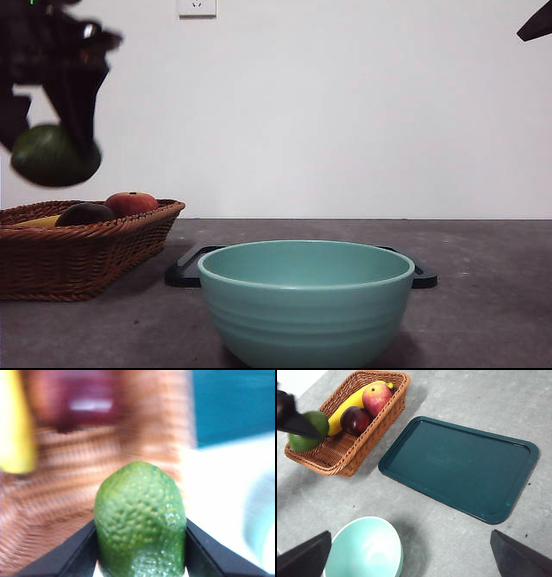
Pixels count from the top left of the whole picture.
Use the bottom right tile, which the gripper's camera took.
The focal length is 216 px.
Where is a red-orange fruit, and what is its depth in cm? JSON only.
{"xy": [376, 398], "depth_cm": 47.5}
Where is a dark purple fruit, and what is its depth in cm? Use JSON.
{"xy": [354, 419], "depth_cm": 46.8}
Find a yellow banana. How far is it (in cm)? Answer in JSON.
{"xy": [351, 404], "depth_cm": 51.9}
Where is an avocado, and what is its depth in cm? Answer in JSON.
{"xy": [320, 422], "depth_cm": 42.9}
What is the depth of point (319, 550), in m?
0.108
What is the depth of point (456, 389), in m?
0.510
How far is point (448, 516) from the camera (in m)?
0.354
